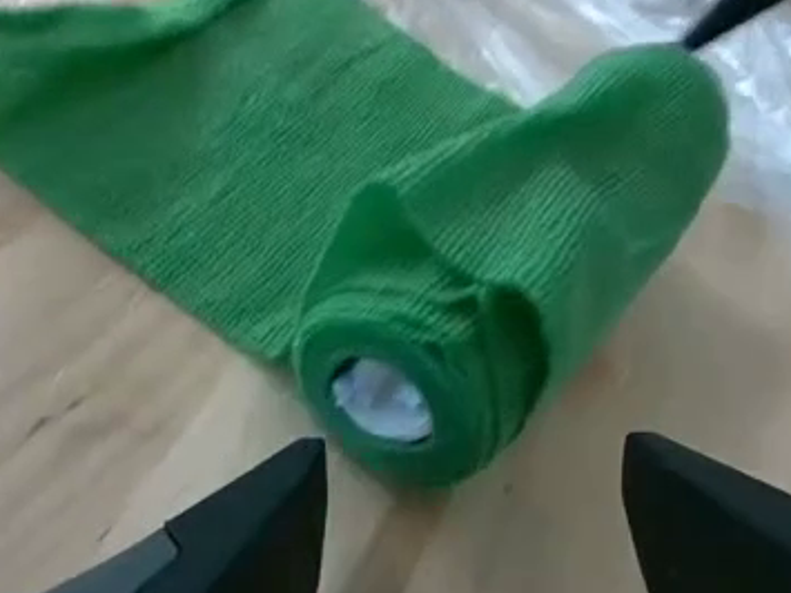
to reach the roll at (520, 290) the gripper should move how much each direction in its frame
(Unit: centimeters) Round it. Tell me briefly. 1 cm right, 3 cm up and 0 cm forward, gripper frame.
